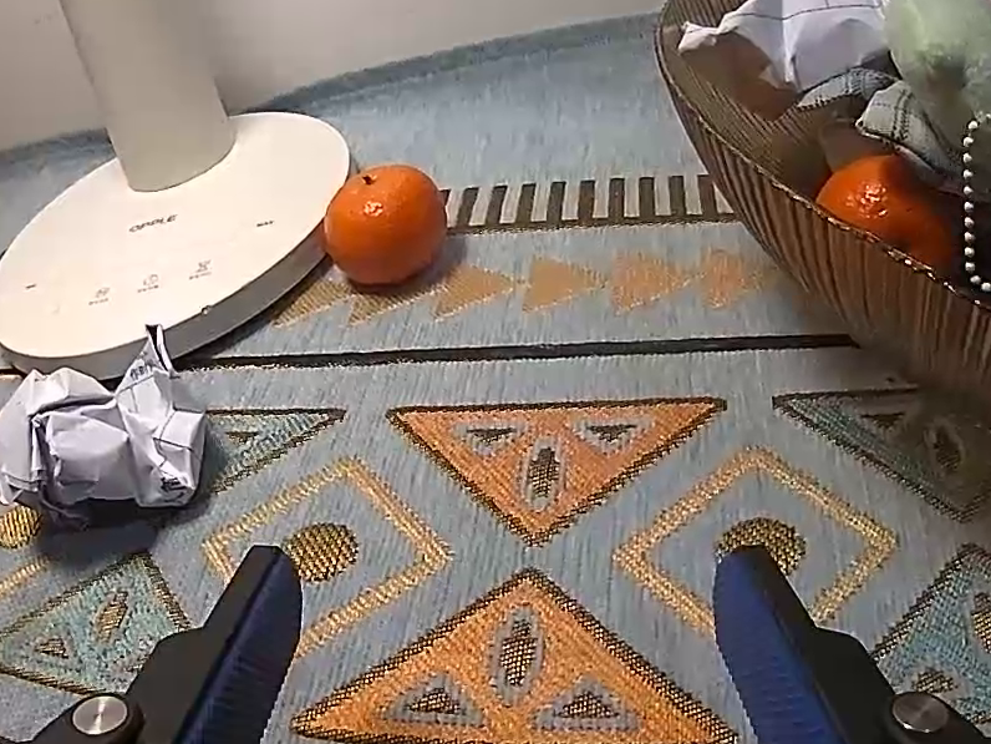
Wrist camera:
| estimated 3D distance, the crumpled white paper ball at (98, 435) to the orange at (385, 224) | 10.4 centimetres. |
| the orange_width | 3.9 centimetres. |
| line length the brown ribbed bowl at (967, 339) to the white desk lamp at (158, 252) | 24.4 centimetres. |
